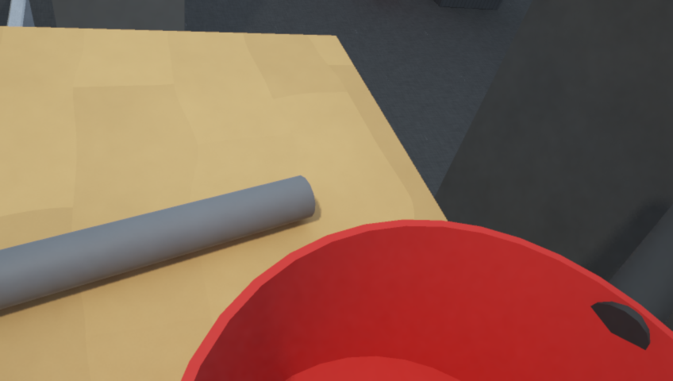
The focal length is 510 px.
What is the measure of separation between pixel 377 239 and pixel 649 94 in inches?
13.75

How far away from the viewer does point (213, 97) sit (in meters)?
0.359

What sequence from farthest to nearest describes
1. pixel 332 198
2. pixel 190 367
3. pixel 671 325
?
1. pixel 671 325
2. pixel 332 198
3. pixel 190 367

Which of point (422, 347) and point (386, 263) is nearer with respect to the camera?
point (386, 263)

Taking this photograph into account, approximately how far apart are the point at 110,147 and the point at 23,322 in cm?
11.8

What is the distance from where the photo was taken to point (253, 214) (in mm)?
263

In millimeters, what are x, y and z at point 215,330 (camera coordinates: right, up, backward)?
(-32, -37, -134)

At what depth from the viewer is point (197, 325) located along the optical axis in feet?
0.776

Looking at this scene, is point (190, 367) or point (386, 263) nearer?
point (190, 367)

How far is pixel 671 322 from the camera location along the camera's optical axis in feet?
1.354

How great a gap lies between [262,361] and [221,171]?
0.487 feet

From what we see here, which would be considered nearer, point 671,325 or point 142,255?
point 142,255

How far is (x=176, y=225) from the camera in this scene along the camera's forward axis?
0.244 meters

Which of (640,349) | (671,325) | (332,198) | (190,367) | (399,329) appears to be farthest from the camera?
(671,325)

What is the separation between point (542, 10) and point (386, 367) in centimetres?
41.8

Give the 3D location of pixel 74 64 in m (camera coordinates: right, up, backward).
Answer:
(-0.180, 0.087, -0.352)

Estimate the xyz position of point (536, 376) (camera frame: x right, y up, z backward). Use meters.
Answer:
(0.083, -0.077, -0.213)

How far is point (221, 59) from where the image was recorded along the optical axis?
1.293ft

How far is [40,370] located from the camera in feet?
0.683

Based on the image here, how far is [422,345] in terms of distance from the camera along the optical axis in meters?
0.232

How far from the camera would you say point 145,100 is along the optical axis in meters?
0.341

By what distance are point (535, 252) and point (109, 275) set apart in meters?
0.183

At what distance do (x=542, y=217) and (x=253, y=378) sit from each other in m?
0.422
